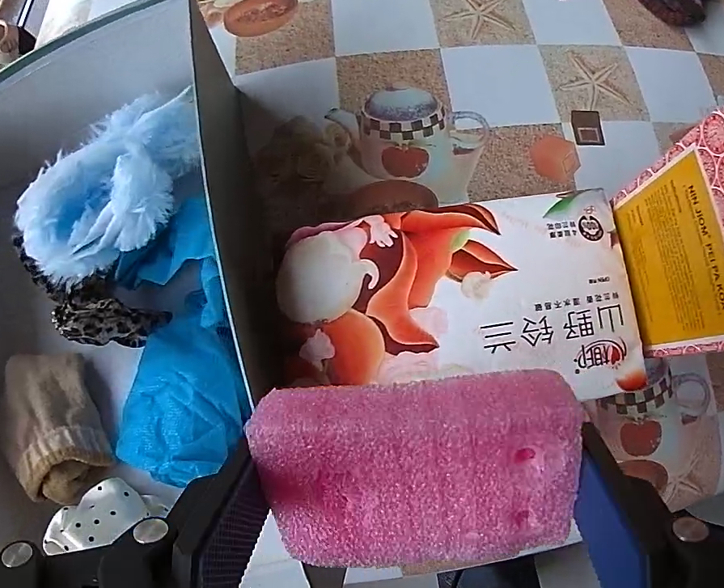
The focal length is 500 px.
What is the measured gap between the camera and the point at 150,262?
0.24 metres

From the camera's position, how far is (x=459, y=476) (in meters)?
0.10

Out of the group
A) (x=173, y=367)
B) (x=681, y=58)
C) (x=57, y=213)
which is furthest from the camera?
(x=681, y=58)

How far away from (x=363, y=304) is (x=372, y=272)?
1.3 cm

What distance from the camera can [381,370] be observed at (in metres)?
0.19

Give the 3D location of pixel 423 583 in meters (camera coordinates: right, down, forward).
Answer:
(0.093, 0.495, 0.742)

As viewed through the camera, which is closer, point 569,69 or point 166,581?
point 166,581

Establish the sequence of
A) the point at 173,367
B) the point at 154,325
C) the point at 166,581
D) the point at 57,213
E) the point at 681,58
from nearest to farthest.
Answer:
1. the point at 166,581
2. the point at 57,213
3. the point at 173,367
4. the point at 154,325
5. the point at 681,58

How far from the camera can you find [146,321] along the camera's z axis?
0.23 meters

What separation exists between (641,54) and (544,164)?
12.7cm

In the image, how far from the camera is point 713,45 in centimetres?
27.8

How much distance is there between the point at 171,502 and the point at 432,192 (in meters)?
0.23

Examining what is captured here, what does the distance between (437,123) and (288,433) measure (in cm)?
22.9

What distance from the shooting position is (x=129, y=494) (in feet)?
0.71

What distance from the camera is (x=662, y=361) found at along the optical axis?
24.6 cm

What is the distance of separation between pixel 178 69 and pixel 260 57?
61 millimetres

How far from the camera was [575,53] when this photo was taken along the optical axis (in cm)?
28.2

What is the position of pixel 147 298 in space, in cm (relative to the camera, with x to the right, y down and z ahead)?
(-12.2, 0.2, 26.3)

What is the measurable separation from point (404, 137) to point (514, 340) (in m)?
0.15

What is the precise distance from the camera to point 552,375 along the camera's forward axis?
0.352 ft

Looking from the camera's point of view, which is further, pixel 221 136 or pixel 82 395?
pixel 82 395

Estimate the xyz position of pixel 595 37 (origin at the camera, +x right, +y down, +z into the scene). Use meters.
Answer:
(0.157, -0.180, 0.284)

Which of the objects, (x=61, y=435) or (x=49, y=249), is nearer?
(x=49, y=249)
